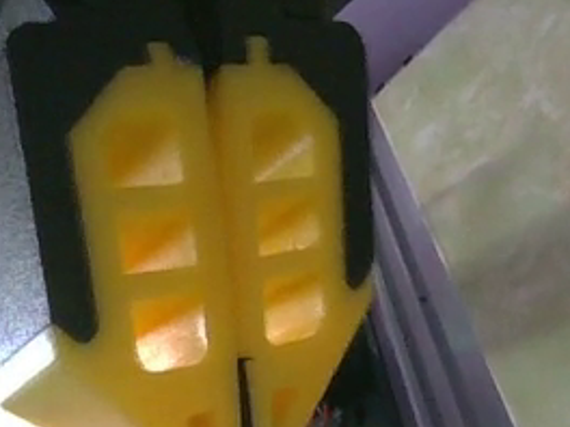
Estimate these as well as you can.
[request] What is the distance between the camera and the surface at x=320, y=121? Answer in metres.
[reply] It's 0.123 metres away.
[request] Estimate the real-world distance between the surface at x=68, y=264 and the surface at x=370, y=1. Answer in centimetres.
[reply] Roughly 61.1 centimetres.
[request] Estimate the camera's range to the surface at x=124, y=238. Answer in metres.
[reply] Maybe 0.106 metres.
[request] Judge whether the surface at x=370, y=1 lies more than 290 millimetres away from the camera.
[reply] yes
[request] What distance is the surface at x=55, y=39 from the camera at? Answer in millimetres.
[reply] The camera is 100 millimetres from the surface at x=55, y=39.
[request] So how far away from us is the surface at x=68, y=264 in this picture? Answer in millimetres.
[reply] It's about 100 millimetres away.
